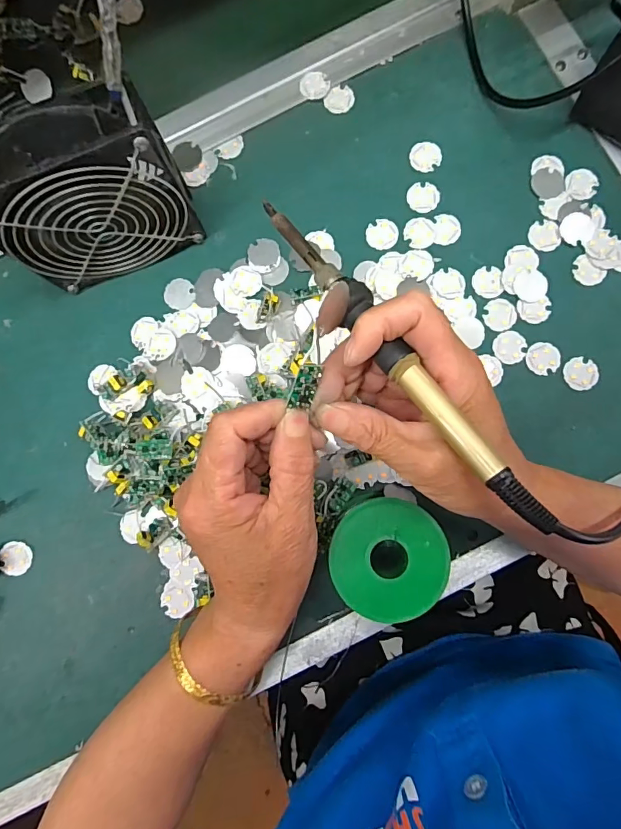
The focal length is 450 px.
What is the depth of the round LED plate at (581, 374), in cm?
33.2
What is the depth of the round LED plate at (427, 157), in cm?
35.3
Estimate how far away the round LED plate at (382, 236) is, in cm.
34.9
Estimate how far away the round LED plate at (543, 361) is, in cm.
33.4
